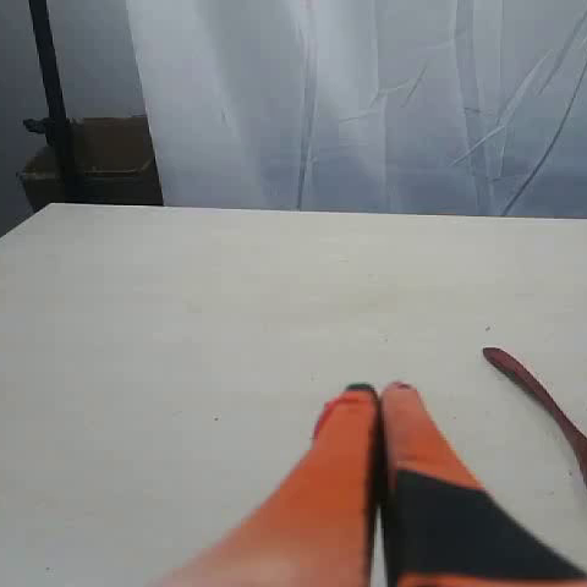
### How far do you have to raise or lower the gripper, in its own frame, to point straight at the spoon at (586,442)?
down 15.6 cm

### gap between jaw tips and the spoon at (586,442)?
about 28.7 cm

